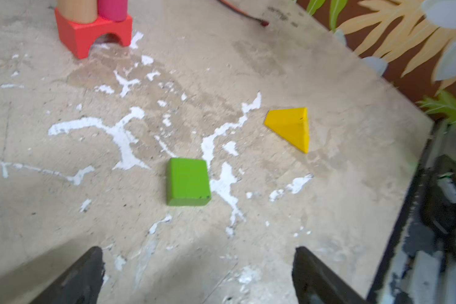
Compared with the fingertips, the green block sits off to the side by 0.6 cm left.
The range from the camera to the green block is 14.8 cm.
